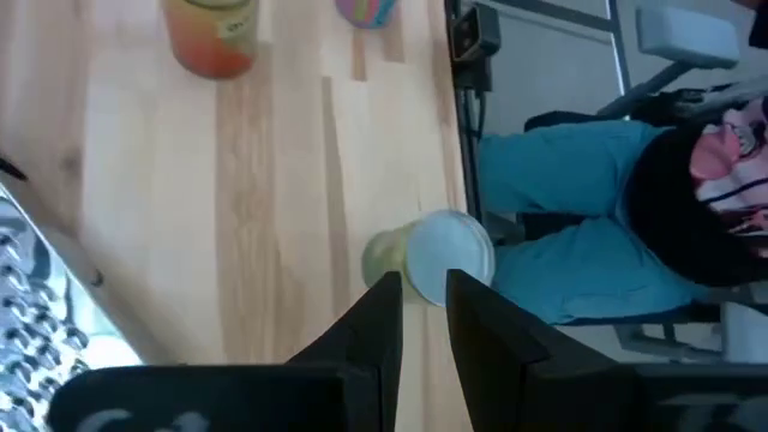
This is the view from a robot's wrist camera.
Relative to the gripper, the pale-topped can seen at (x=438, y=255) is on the right.
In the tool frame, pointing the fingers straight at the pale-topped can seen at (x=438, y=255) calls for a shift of 2.5 centimeters right and 6.1 centimeters down.
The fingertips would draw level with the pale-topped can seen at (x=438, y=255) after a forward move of 15.1 centimeters.
